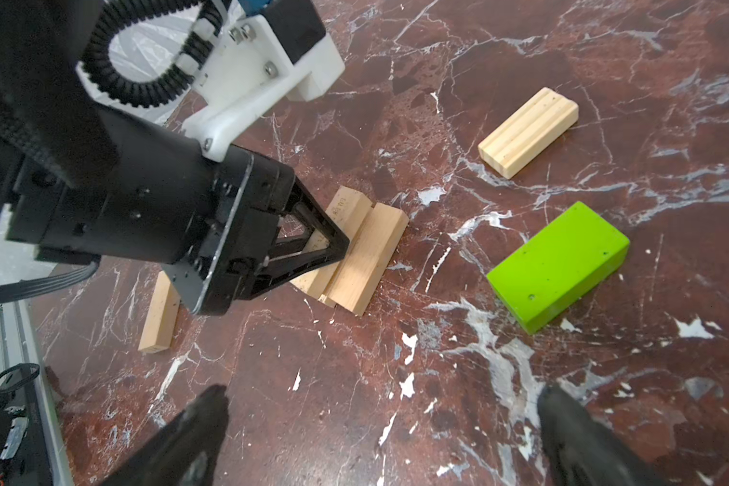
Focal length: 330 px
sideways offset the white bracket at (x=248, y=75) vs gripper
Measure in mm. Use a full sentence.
The lateral move that lines the hand up with the white bracket at (x=248, y=75) is 63 mm left.
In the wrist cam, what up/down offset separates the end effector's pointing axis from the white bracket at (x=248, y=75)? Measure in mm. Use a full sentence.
In the gripper frame, the white bracket at (x=248, y=75)'s up/down displacement from the approach line is 73 mm up.
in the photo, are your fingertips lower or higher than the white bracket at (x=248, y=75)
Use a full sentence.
The fingertips are lower in the photo.
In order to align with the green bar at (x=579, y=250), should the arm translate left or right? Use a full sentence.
For alignment with the green bar at (x=579, y=250), the direction of travel is right.
